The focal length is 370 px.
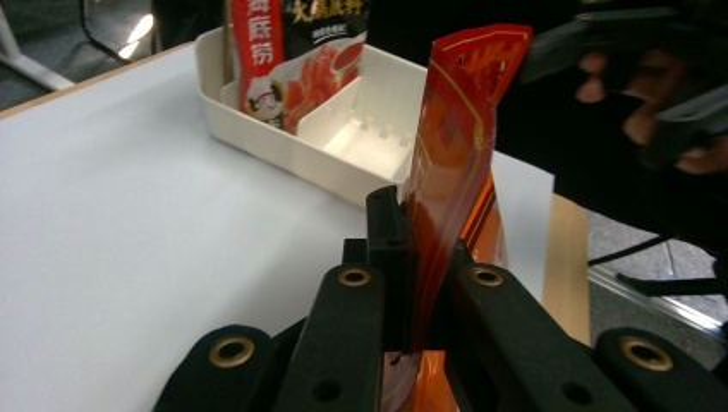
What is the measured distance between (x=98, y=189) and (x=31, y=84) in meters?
1.51

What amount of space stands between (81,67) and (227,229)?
5.411ft

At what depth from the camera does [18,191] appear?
0.29 meters

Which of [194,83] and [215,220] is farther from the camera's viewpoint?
[194,83]

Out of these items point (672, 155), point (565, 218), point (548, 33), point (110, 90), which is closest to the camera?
point (672, 155)

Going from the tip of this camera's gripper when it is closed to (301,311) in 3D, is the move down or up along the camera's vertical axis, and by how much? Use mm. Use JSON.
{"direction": "down", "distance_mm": 68}

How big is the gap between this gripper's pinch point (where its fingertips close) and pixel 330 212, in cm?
23.1

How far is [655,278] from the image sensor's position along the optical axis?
131.9 centimetres

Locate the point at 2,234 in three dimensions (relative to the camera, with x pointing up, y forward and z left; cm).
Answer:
(-1.9, 26.0, 25.4)

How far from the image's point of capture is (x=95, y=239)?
27.2 cm

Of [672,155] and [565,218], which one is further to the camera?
[565,218]

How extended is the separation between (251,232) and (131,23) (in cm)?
199.8

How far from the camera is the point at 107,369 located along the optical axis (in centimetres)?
21.6

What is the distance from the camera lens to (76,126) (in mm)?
348

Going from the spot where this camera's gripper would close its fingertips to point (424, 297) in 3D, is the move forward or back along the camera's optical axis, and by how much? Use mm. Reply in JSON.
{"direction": "back", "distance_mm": 36}

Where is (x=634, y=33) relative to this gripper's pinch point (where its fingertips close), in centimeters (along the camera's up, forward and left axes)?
(10.4, 9.3, -14.1)

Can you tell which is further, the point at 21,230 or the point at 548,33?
the point at 21,230

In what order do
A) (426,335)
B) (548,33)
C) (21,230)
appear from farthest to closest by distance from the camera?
(21,230), (548,33), (426,335)

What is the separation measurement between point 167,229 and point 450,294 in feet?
0.90

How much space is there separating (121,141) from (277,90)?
15.6 centimetres

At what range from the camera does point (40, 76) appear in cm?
134.4

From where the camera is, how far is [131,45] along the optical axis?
1.64 metres

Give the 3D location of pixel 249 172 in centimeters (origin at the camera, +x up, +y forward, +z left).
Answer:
(3.2, 35.4, 10.9)

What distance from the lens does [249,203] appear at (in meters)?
0.33

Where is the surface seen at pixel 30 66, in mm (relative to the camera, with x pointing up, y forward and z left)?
(518, 1367, 1233)

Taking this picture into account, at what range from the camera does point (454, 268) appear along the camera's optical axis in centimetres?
8.2

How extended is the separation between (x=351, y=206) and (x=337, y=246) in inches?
1.95
